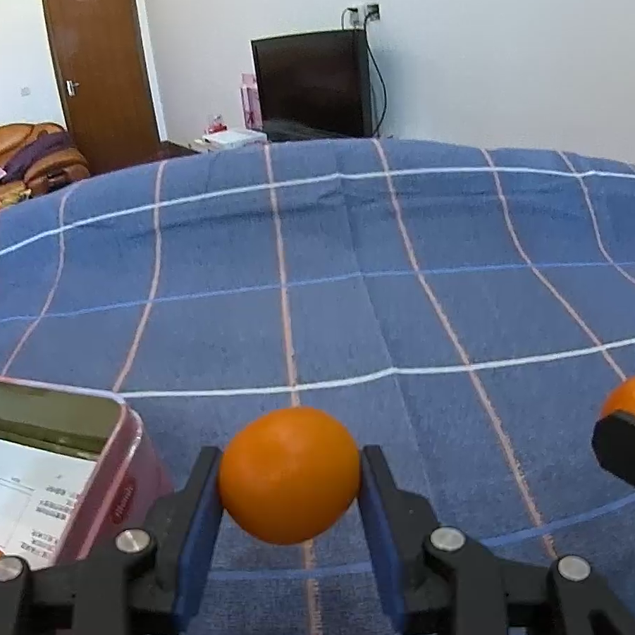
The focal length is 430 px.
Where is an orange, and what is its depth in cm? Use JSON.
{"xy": [288, 470], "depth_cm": 9.9}
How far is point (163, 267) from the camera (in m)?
0.298
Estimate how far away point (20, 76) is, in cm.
270.4
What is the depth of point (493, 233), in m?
0.291
